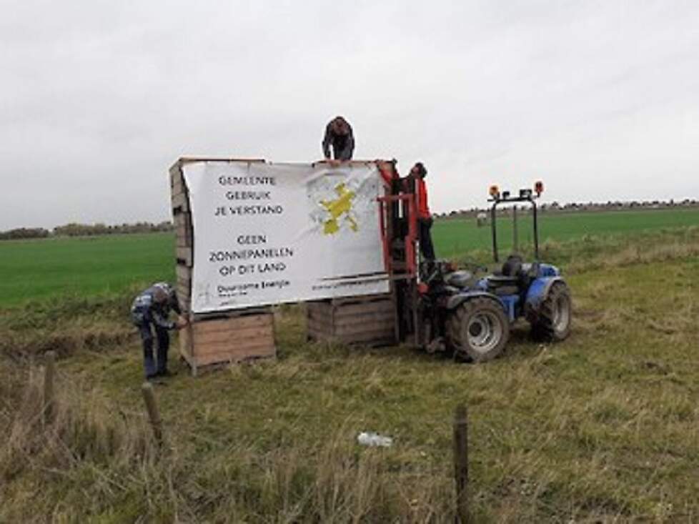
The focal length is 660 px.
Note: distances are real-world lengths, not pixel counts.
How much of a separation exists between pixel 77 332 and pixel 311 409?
624cm

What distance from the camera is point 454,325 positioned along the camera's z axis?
8.80m

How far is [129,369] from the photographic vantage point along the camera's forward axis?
9641mm

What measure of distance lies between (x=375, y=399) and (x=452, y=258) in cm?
1543

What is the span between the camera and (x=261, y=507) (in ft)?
13.3

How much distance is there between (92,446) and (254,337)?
433cm

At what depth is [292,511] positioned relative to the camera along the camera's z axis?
3863 millimetres

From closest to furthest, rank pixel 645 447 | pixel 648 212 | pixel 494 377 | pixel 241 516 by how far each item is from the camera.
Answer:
pixel 241 516 → pixel 645 447 → pixel 494 377 → pixel 648 212

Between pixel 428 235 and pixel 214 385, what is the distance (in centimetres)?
360

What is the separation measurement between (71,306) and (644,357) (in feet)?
35.5

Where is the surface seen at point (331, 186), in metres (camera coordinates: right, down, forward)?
(-0.27, -1.13, 9.96)

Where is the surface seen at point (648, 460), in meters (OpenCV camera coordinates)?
(2.28, 1.51, 5.05)

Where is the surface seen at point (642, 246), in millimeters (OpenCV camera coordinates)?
(10987, -562, 24828)

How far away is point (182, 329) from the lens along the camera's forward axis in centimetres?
933

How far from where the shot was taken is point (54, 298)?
49.1 ft

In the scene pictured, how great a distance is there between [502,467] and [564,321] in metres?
5.87

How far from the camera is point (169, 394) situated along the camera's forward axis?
8.10 m

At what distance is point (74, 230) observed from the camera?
79312mm

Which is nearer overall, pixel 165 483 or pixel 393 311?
pixel 165 483

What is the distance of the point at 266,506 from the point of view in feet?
13.3

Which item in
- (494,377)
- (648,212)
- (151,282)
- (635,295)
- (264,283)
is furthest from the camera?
(648,212)

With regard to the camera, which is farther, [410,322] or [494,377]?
[410,322]

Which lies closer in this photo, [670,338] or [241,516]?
[241,516]
